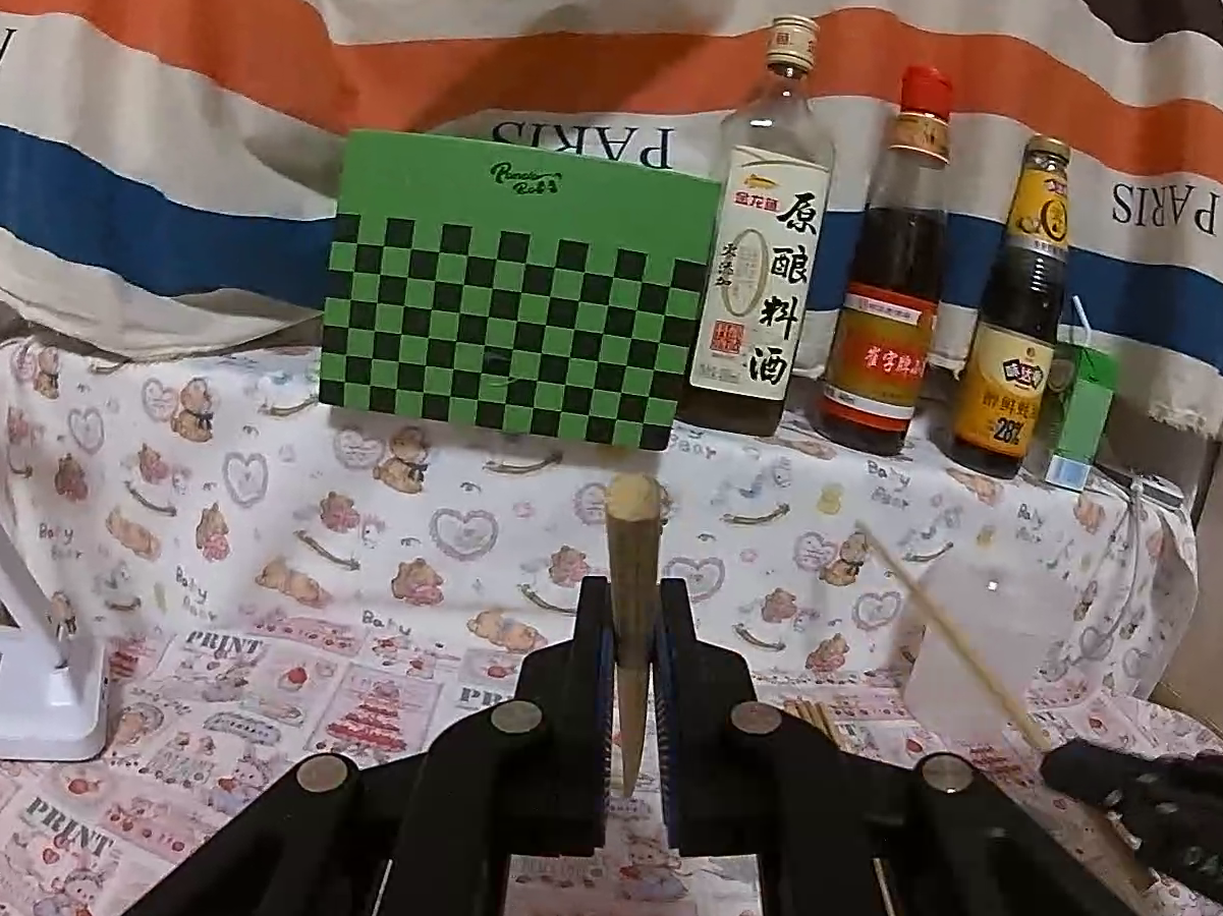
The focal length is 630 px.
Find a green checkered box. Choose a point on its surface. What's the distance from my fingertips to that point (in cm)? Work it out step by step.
Where the fingertips would meet: at (622, 596), depth: about 13.1 cm
Green checkered box: at (511, 288), depth: about 27.0 cm
Ahead = object depth - fingertip depth = 27.0 - 13.1 = 13.9 cm
Right of the fingertips: about -5.0 cm
Down from the fingertips: about -9.9 cm
Distance = sqrt(ahead^2 + right^2 + down^2) = sqrt(13.9^2 + (-5.0)^2 + (-9.9)^2) = 17.8 cm
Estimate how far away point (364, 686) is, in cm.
28.9
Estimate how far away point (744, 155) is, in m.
0.314
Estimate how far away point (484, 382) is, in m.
0.283
